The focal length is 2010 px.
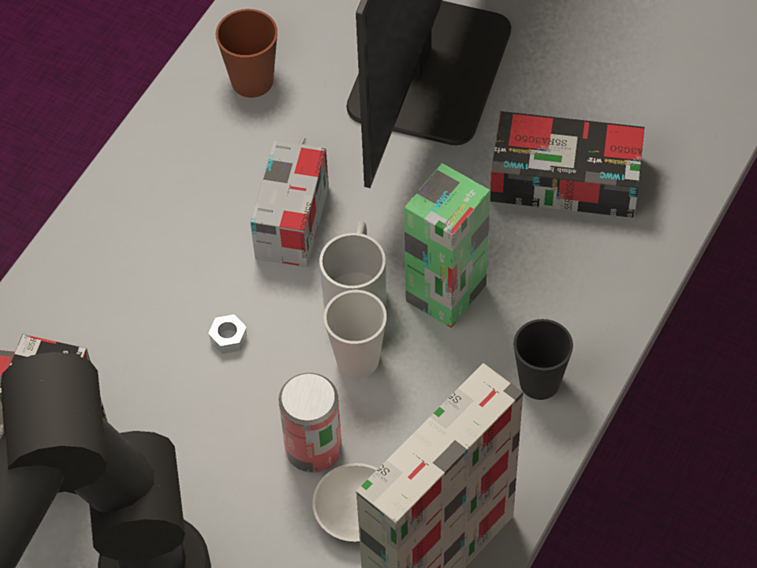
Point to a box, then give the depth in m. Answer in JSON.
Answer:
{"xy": [446, 244], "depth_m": 2.251}

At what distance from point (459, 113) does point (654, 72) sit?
264 millimetres

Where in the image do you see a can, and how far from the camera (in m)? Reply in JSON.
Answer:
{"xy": [311, 422], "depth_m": 2.195}

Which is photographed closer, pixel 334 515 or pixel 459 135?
pixel 334 515

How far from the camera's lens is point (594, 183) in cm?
242.5

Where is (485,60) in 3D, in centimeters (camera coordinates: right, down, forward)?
(13.8, -28.9, 259.9)

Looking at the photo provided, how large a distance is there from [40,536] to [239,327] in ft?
1.107

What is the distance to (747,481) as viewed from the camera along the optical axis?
303.8 cm

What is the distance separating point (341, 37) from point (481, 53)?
187 millimetres

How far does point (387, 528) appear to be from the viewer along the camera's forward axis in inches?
77.81

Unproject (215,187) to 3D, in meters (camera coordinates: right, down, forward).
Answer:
(-0.204, -0.121, 2.513)

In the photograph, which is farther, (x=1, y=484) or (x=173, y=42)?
(x=173, y=42)

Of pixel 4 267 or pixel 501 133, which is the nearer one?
pixel 501 133

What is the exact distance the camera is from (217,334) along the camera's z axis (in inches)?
93.46

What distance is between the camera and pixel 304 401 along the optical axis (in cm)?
220.7

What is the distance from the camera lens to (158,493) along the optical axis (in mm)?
2025

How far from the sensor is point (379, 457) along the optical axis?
2305mm

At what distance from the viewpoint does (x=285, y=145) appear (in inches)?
96.20

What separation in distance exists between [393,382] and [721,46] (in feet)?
2.150
